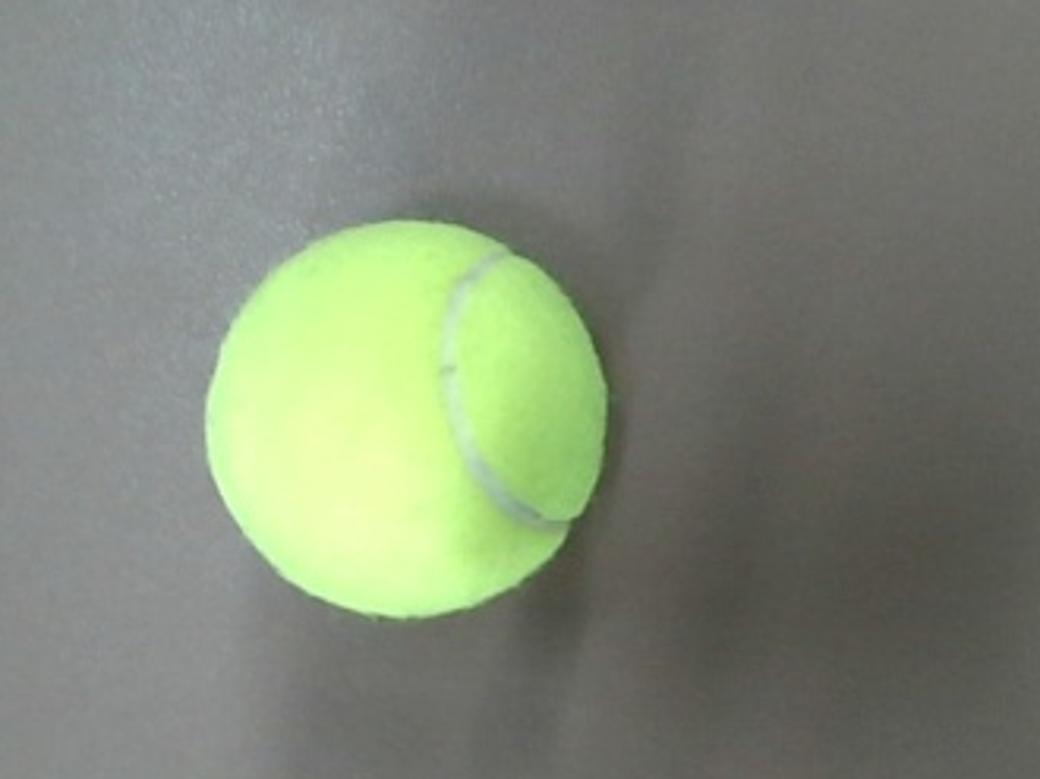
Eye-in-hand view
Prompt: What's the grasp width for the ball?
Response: Approx. 66 mm.

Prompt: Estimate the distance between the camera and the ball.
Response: Approx. 188 mm.

